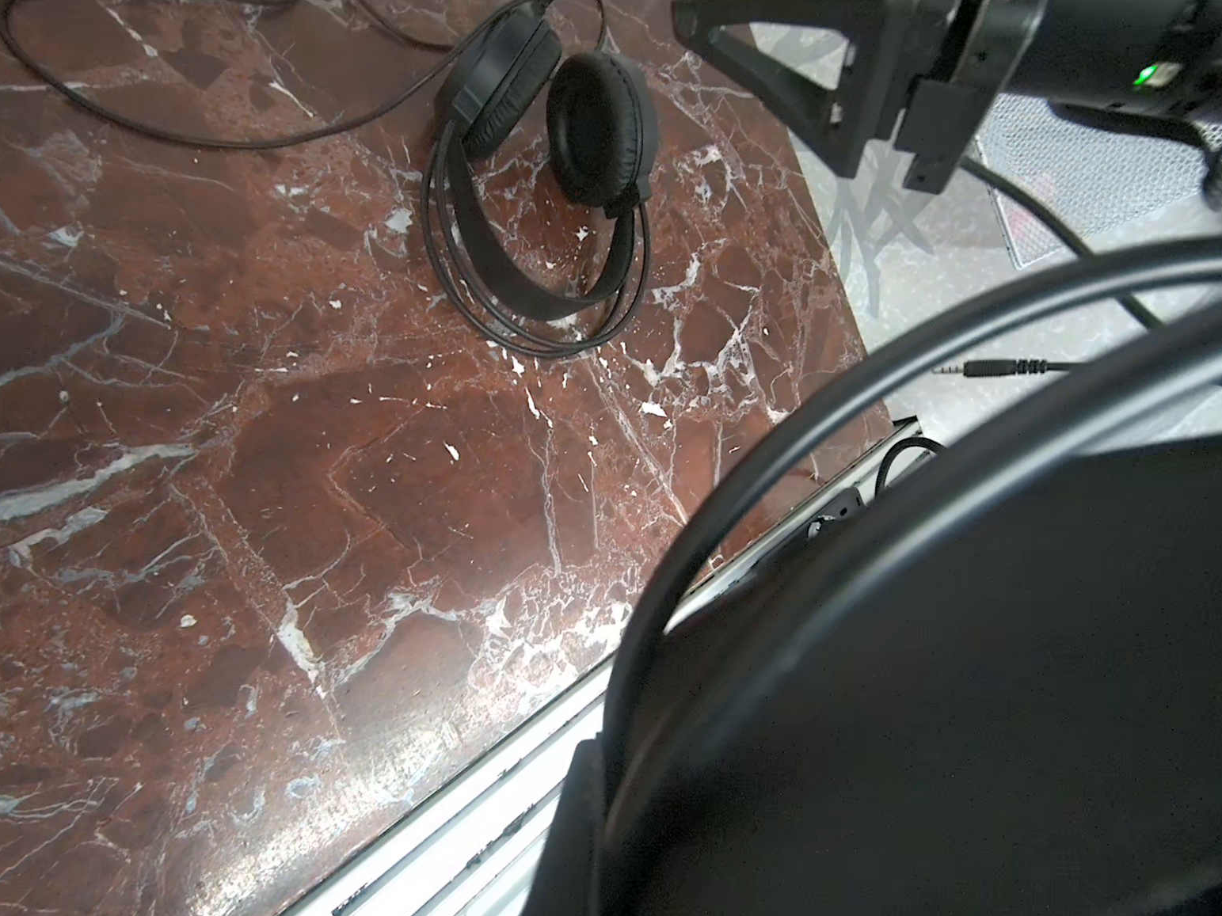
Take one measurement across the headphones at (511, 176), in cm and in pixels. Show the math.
Actual size ≈ 17.1 cm
Edge pixels: (426, 171), (649, 185)
Apparent size = √((649 - 426)² + (185 - 171)²) = 223 px
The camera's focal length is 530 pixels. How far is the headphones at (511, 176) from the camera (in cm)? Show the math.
Depth = focal length × actual size / apparent size = 530 × 17.1 / 223 = 40.6 cm
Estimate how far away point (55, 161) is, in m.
0.277
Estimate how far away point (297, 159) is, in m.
0.346
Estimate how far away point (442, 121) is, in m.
0.364
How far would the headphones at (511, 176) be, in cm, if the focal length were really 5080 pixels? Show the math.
Depth = focal length × actual size / apparent size = 5080 × 17.1 / 223 = 389.5 cm
